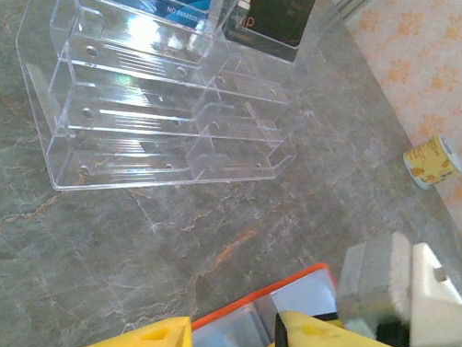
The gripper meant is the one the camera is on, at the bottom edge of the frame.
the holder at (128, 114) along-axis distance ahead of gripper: 16.3 centimetres.
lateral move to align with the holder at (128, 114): Left: 6.9 centimetres.
